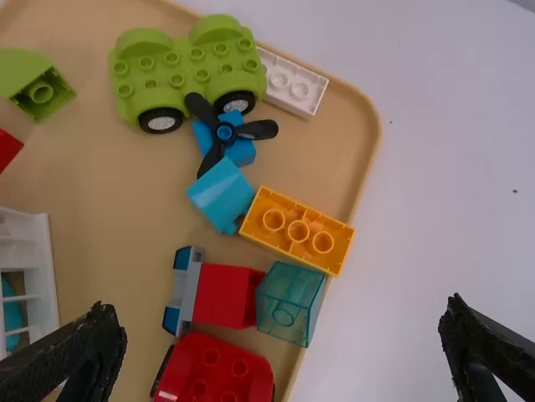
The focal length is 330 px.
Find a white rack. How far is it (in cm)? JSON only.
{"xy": [25, 234], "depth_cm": 18.2}
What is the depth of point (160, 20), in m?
0.239
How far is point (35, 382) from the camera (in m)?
0.064
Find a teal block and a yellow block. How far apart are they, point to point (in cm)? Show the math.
Teal block: at (290, 292), depth ≈ 18.1 cm
Yellow block: at (296, 230), depth ≈ 19.9 cm
Offset across the image ≈ 3.3 cm
Depth offset = 19.9 - 18.1 = 1.8 cm
Total distance = √(offset across the image² + depth offset²) = √(3.3² + 1.8²) = 3.8 cm
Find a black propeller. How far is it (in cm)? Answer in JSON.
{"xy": [226, 134], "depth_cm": 20.1}
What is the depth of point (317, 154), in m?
0.233
